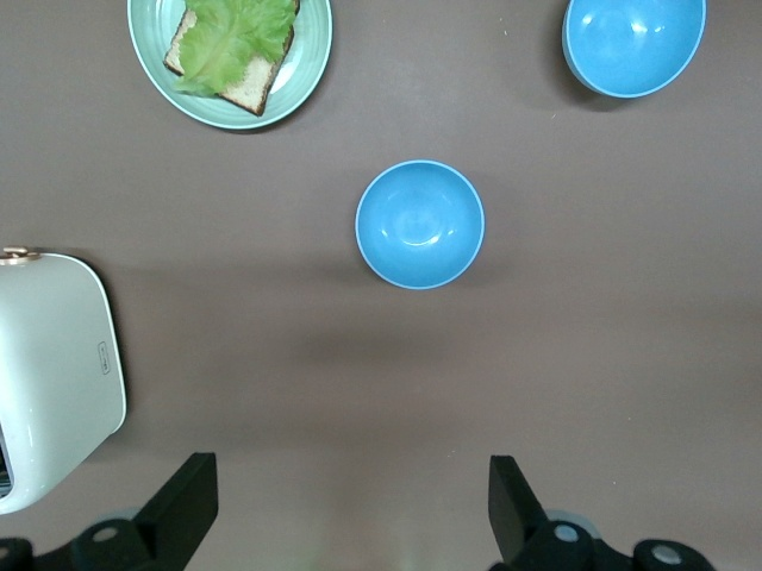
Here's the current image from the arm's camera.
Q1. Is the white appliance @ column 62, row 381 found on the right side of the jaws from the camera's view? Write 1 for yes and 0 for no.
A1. 0

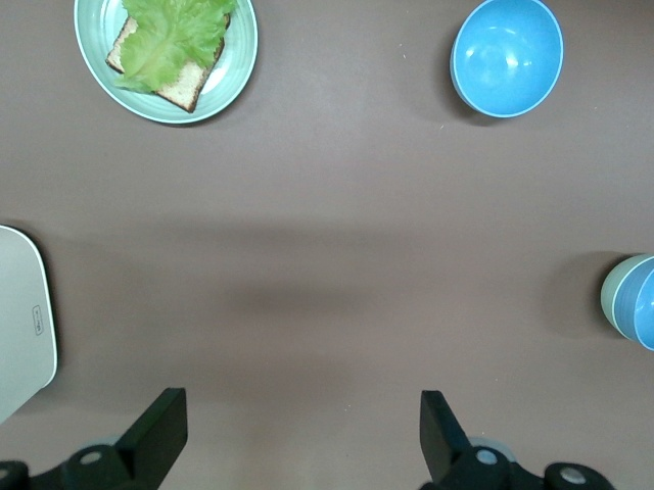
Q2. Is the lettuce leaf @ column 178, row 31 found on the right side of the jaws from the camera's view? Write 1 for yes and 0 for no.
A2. 0

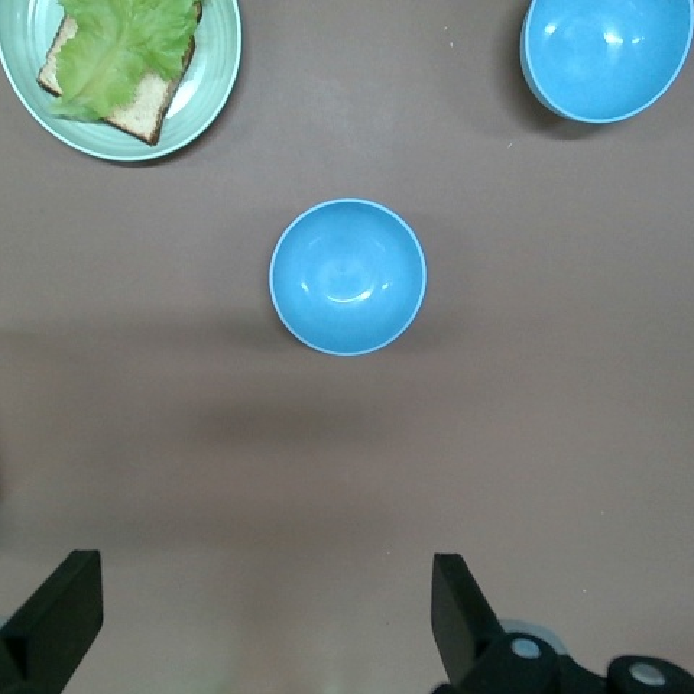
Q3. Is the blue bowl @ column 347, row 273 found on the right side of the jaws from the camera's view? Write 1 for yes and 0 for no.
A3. 1

